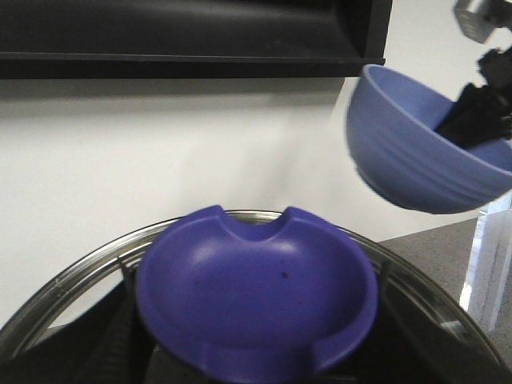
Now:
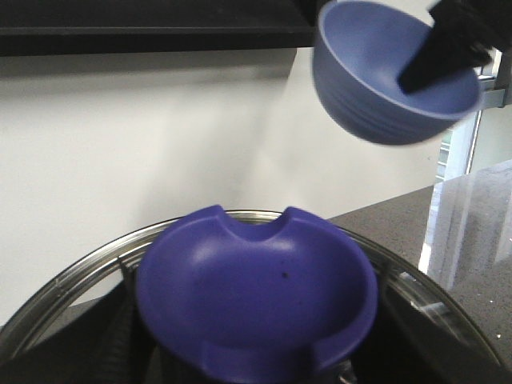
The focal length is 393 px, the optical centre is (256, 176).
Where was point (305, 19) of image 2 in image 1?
[356, 51]
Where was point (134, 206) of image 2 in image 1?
hidden
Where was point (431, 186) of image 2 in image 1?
[475, 219]
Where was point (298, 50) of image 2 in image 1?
[346, 79]
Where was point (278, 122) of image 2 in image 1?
[323, 146]
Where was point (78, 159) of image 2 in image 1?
[139, 172]
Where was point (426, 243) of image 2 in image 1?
[469, 275]
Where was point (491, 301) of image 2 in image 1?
out of view
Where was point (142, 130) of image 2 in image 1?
[198, 149]
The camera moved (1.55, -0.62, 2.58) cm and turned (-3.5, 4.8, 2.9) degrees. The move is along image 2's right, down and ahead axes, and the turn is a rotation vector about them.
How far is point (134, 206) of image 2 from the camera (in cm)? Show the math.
Match in image 1: hidden, so can't triangulate
Estimated depth ≈ 49.7 cm
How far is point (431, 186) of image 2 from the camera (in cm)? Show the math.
Match in image 1: (475, 219)
Lens distortion: small
Corrected for the turn = (475, 219) rotated by (3.5, -4.8, -2.9) degrees = (434, 184)
Parallax in x = 434 - 431 = 3 px, too small to triangulate
Estimated depth ≈ 82.2 cm
